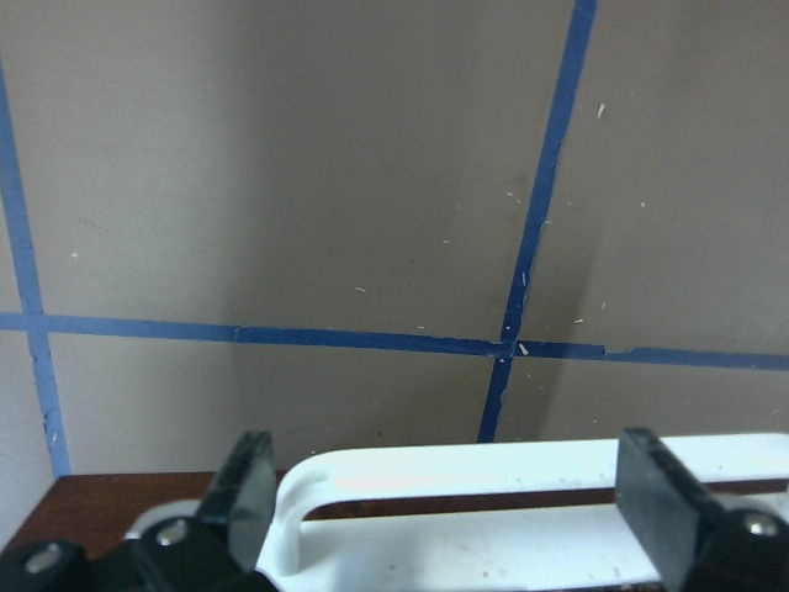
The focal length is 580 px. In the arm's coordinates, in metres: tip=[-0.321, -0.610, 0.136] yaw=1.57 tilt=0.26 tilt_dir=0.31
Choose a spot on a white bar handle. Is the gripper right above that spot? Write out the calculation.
White bar handle: at (493, 461)
Spot straight below the gripper: (410, 255)
Error right in the picture ≈ 0.014 m
Error up in the picture ≈ -0.013 m
Picture right, in the arm's axes = (cos(yaw), sin(yaw)) = (cos(1.57), sin(1.57)) = (0.001, 1.000)
Picture up, in the arm's axes = (-sin(yaw), cos(yaw)) = (-1.000, 0.001)
Move = error right × picture right + error up × picture up = 0.014 × (0.001, 1.000) + (-0.013) × (-1.000, 0.001) = (0.013, 0.014) m
New position = tip + move = (-0.321, -0.610) + (0.013, 0.014) = (-0.308, -0.596) m
Length of the move = √(0.013² + 0.014²) = 0.019 m
Lined up (within 0.02 m)? 0.019 < 0.02, so yes
